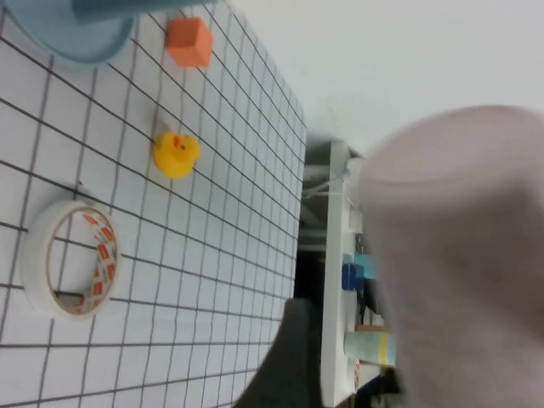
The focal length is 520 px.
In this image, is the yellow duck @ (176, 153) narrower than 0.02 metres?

no

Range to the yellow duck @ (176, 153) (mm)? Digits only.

515

